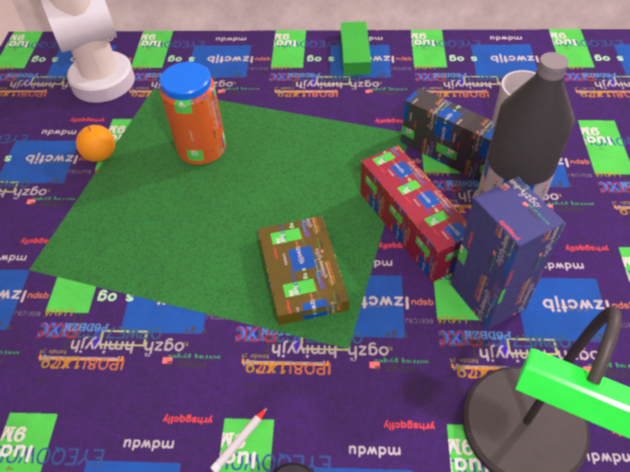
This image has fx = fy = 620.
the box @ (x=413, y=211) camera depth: 87 cm
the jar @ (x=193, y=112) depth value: 94 cm
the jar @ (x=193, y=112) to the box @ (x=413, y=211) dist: 36 cm
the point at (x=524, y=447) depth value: 72 cm
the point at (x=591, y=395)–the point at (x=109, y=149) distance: 84 cm
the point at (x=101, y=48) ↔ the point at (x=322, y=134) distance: 42 cm
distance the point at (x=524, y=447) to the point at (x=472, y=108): 61 cm
